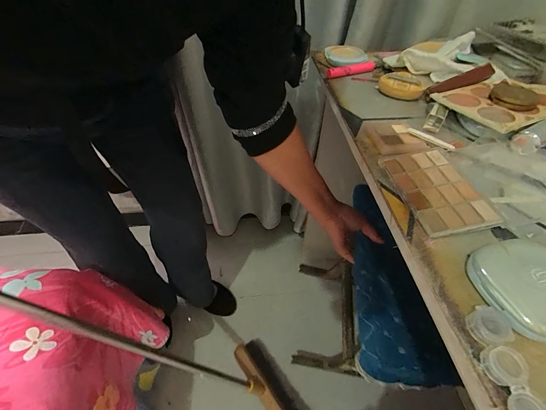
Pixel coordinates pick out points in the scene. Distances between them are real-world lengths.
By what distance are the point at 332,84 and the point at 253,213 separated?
663 mm

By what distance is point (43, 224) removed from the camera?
475 millimetres

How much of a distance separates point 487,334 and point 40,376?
0.54m

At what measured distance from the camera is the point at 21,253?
1079 millimetres

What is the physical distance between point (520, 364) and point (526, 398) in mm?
19

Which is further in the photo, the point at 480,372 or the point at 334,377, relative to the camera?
the point at 334,377

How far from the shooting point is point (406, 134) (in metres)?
0.35

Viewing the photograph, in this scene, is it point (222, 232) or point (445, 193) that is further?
point (222, 232)

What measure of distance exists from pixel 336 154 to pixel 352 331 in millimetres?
446

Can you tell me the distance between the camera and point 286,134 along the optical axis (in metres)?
0.43

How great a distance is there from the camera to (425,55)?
436mm

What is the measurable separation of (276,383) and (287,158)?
612 millimetres

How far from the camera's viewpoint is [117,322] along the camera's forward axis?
0.56 meters

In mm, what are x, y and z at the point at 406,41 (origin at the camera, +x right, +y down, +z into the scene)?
(290, -354, 617)

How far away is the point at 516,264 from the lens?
21.4 cm

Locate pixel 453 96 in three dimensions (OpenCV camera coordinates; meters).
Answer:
(0.247, -0.149, 0.388)

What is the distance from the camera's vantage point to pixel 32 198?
1.492 ft

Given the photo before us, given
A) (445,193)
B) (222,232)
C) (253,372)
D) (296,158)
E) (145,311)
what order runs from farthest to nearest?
(222,232) > (253,372) > (145,311) > (296,158) > (445,193)

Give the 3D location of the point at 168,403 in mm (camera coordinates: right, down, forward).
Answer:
(-278, 525, 753)

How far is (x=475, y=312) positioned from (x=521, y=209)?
146 mm

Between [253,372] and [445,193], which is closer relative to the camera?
[445,193]

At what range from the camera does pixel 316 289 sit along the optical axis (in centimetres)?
101.4

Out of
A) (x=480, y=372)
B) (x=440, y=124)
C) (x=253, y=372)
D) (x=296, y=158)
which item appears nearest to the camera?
(x=480, y=372)
